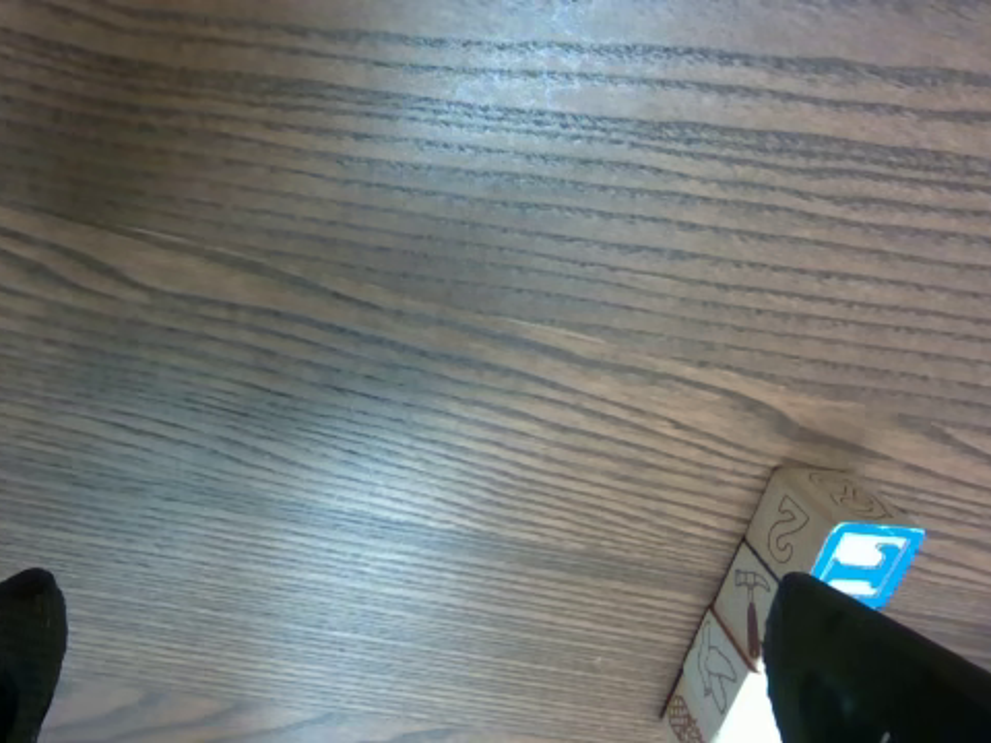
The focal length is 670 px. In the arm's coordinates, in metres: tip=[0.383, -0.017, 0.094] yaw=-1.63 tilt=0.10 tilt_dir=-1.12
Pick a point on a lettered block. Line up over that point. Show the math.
Lettered block: at (830, 533)
Spot straight below the gripper: (371, 349)
Gap right in the picture ≈ 0.130 m
Gap up in the picture ≈ -0.048 m
Picture right, in the arm's axes = (cos(yaw), sin(yaw)) = (cos(-1.63), sin(-1.63)) = (-0.059, -0.998)
Picture up, in the arm's axes = (-sin(yaw), cos(yaw)) = (0.998, -0.059)
Move = gap right × picture right + gap up × picture up = 0.130 × (-0.059, -0.998) + (-0.048) × (0.998, -0.059) = (-0.056, -0.127) m
Goal = tip + move = (0.383, -0.017) + (-0.056, -0.127) = (0.327, -0.144) m
Length of the move = √((-0.056)² + (-0.127)²) = 0.139 m
Lined up before moving (within 0.02 m)? 0.139 ≥ 0.02, so no
